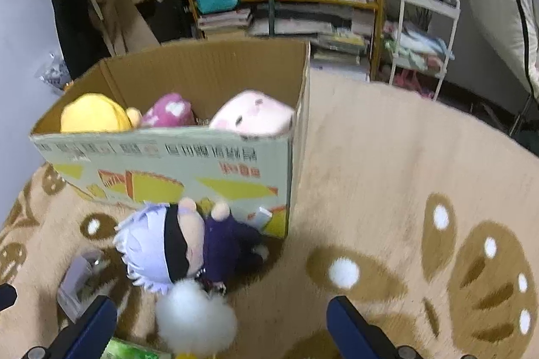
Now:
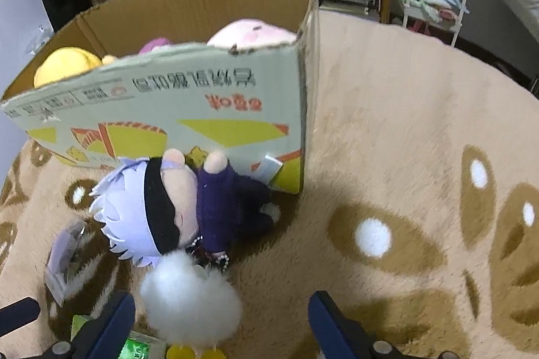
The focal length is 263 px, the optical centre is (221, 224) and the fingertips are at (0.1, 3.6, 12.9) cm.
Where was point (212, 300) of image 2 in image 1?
[215, 318]
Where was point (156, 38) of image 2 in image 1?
[171, 94]
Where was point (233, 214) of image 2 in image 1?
[232, 252]
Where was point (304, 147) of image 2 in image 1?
[289, 204]
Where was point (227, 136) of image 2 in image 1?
[232, 192]
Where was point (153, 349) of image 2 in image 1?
[161, 358]
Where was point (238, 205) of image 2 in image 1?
[236, 246]
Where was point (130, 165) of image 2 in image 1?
[152, 208]
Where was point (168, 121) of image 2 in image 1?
[187, 177]
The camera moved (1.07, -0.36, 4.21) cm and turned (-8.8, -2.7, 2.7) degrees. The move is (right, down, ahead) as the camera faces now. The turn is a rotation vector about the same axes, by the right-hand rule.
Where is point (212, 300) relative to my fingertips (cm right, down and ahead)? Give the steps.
Match in image 1: (215, 318)
Lens distortion: too large to triangulate
Depth ~ 12.6 cm
Right of the camera ~ -0.5 cm
Down from the camera ~ 3.8 cm
Offset = (right, down, depth) - fingertips = (-0.5, 3.8, 12.6) - (0.1, 3.6, 12.9) = (-0.6, 0.2, -0.3) cm
Would closing now pinch that exact spot? yes
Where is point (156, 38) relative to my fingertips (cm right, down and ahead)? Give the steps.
Match in image 1: (171, 94)
Lens distortion: too large to triangulate
Depth ~ 21.3 cm
Right of the camera ~ -6.6 cm
Down from the camera ~ -18.9 cm
Offset = (right, down, depth) - fingertips = (-6.6, -18.9, 21.3) - (0.1, 3.6, 12.9) = (-6.7, -22.5, 8.4) cm
Would closing now pinch that exact spot? no
